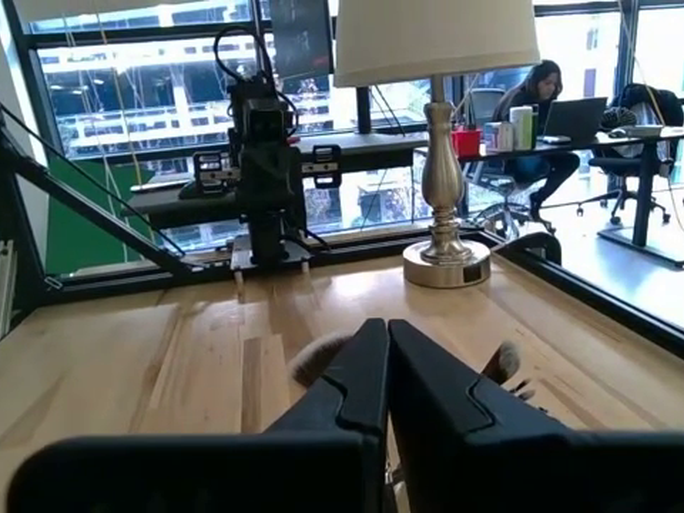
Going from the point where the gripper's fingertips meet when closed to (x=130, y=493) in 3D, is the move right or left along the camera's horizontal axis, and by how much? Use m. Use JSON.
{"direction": "left", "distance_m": 0.029}

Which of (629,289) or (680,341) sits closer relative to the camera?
(680,341)

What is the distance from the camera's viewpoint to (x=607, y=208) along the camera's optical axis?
12.918 ft

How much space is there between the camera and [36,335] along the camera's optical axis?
2.005 ft

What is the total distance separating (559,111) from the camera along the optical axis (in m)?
2.750

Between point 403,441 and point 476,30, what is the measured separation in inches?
19.35

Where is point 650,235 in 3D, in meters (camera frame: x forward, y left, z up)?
(3.384, -2.295, 0.153)

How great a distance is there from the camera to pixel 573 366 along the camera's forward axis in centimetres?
43.2

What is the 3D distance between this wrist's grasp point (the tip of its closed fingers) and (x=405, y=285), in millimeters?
558

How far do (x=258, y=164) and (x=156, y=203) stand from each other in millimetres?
692

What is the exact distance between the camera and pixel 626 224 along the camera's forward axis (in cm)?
366.4

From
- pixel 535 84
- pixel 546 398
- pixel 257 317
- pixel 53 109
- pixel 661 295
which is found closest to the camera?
pixel 546 398

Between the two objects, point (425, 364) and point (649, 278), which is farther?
point (649, 278)

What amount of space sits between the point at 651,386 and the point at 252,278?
552 mm

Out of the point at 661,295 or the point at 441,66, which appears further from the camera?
the point at 661,295

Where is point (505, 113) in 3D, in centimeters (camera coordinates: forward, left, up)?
(288.2, -102.4, 89.7)

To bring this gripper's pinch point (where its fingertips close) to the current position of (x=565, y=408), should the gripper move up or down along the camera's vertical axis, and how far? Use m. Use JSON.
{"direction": "down", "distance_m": 0.106}

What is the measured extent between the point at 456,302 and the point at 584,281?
6.51 inches

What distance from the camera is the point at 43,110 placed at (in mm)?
3402

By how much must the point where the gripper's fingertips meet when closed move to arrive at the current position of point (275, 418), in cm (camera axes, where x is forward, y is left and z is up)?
(29.2, 6.9, -12.1)

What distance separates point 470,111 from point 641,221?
1436 millimetres

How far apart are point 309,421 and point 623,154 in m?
4.197

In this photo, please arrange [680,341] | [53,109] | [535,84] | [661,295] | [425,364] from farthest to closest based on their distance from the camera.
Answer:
[53,109] > [535,84] > [661,295] > [680,341] > [425,364]

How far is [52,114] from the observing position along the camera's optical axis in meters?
3.445

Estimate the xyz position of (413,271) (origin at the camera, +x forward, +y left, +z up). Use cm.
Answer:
(66.4, -10.3, -2.2)

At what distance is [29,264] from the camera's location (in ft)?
2.256

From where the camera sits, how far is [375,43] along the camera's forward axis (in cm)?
51.3
